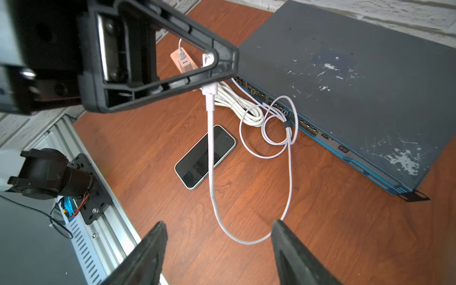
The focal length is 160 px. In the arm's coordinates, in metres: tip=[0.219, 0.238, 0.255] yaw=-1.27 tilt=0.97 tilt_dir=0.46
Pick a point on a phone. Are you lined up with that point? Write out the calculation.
Phone: at (192, 166)
Going straight down, the gripper lands at: (249, 231)
Gap right in the image ≈ -0.120 m
Gap up in the image ≈ 0.122 m
Image right, in the arm's axes = (cos(yaw), sin(yaw)) = (cos(-1.27), sin(-1.27)) = (0.296, -0.955)
Image up, in the arm's axes = (-sin(yaw), cos(yaw)) = (0.955, 0.296)
Move = gap right · image right + gap up · image up = -0.120 · (0.296, -0.955) + 0.122 · (0.955, 0.296) = (0.081, 0.151) m
New position = tip + move = (0.219, 0.238) + (0.081, 0.151) = (0.300, 0.389) m
Distance to move = √(0.081² + 0.151²) = 0.171 m
Lined up (within 0.02 m)? 0.171 ≥ 0.02, so no
